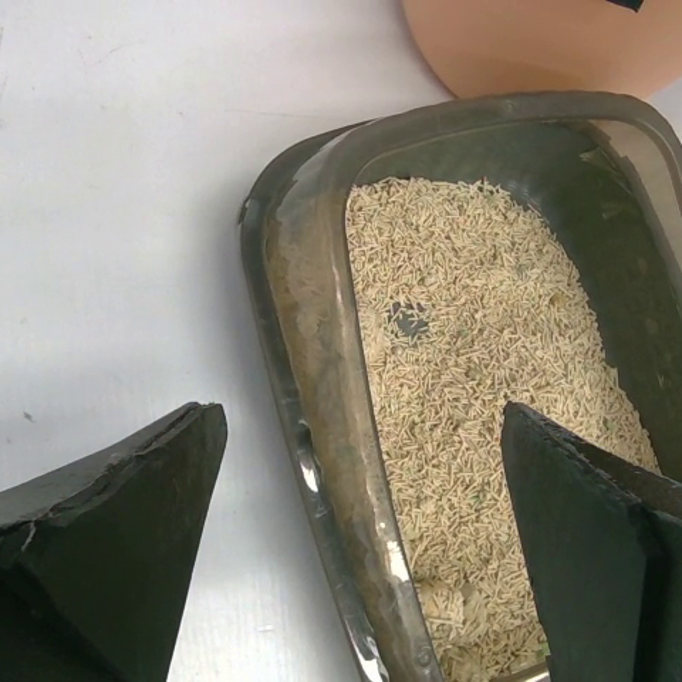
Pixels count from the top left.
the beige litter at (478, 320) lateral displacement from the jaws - right 7.4 cm
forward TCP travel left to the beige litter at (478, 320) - 15.6 cm
